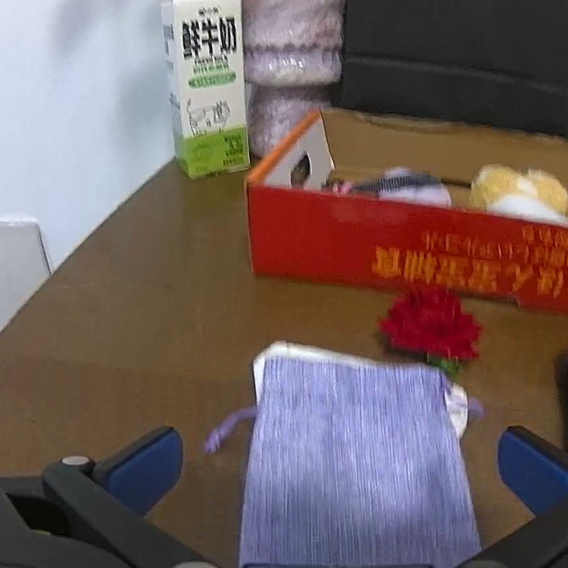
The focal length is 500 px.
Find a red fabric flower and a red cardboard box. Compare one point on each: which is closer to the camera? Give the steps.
Red fabric flower: at (431, 329), depth: about 26.3 cm
Red cardboard box: at (477, 259), depth: about 30.6 cm
Compare the depths: 26.3 < 30.6
Answer: red fabric flower
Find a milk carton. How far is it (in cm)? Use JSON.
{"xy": [209, 73], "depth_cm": 44.9}
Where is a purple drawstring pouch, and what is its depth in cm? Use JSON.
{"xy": [358, 458], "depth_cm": 20.1}
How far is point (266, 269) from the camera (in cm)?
34.1
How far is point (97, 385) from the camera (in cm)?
25.4
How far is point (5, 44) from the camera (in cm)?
56.7
